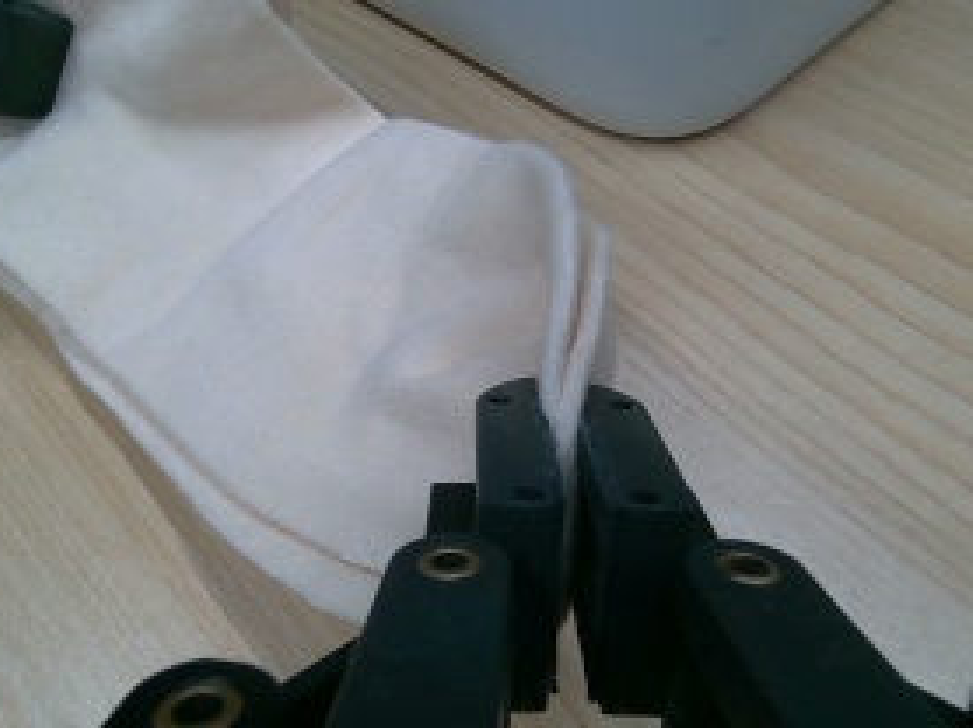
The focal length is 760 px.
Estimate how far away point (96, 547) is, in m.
0.136
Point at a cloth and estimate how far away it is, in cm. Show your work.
Pixel: (295, 264)
Endpoints: (106, 400), (395, 119)
Apparent span = sqrt((395 - 106)^2 + (400 - 119)^2) = 403 px
True span: about 8.7 cm
Distance = focal length * true span / apparent span = 760 * 8.7 / 403 = 16.4 cm
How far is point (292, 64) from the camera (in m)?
0.159
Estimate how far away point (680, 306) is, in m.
0.156
